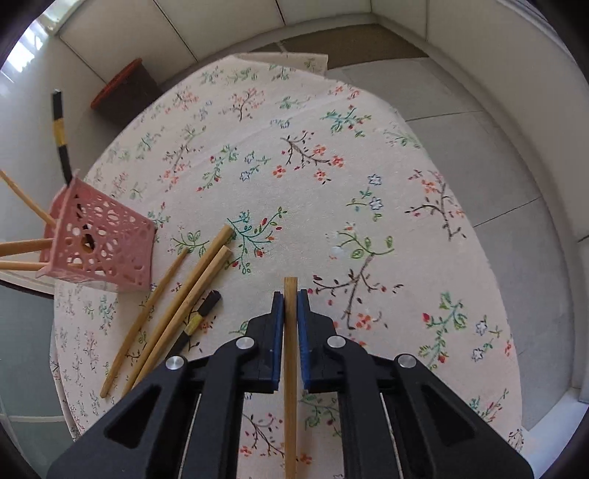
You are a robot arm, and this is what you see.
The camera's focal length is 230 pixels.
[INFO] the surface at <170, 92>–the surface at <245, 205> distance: 25.5 cm
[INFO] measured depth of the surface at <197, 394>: 6.4 cm
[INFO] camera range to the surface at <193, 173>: 19.6 cm
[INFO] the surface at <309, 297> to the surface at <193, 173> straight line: 15.6 cm
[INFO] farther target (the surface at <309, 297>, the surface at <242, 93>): the surface at <242, 93>
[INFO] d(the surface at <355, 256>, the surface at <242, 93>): 22.0 cm
